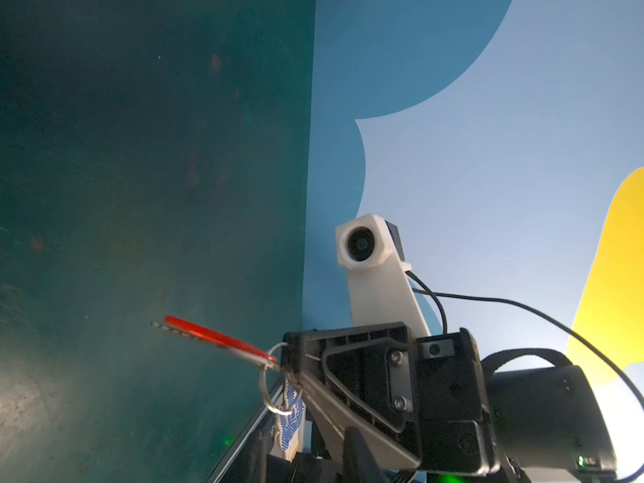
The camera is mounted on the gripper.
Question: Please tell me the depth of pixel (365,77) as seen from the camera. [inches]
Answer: 22.2 inches.

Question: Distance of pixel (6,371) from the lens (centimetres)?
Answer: 13.9 centimetres.

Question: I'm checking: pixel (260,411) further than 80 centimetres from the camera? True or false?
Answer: False.

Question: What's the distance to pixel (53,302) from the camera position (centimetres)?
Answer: 16.0 centimetres.

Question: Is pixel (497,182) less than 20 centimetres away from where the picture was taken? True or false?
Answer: False.

